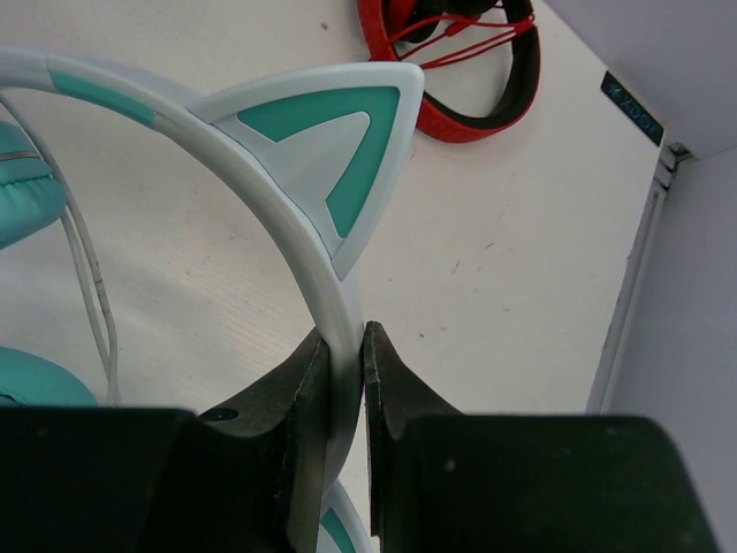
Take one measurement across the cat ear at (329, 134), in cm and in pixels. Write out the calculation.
Actual size ≈ 4.0 cm
Edges: (276, 182), (407, 65)
Apparent size = √((407 − 276)² + (182 − 65)²) = 176 px
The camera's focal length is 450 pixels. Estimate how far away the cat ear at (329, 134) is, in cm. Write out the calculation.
Depth = focal length × actual size ÷ apparent size = 450 × 4.0 ÷ 176 = 10.2 cm
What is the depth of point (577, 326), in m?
0.44
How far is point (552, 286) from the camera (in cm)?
43.4
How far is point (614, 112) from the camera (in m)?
0.51
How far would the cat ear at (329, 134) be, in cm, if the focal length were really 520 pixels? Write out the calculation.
Depth = focal length × actual size ÷ apparent size = 520 × 4.0 ÷ 176 = 11.8 cm
